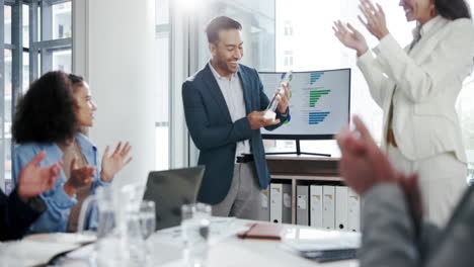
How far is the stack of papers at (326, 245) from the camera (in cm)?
140.4
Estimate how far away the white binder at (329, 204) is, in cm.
307.6
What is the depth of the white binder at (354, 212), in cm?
302.3
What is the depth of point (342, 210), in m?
3.05
